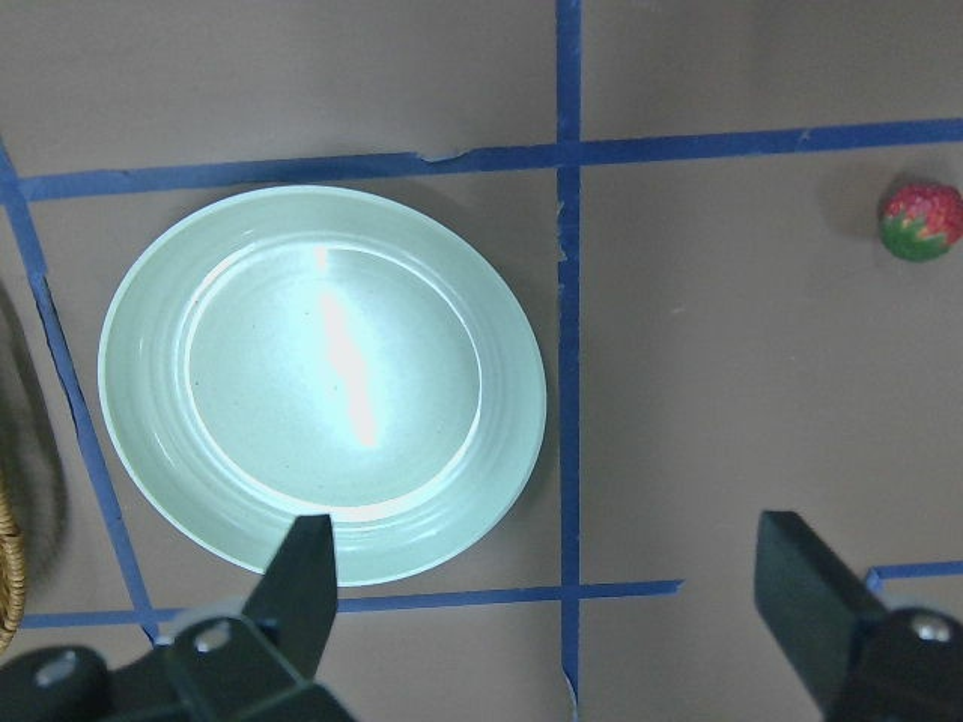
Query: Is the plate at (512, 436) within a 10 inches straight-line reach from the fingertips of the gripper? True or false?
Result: true
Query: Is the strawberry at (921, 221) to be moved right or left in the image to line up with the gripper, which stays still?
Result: left
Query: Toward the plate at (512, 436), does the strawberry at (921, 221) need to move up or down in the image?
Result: down
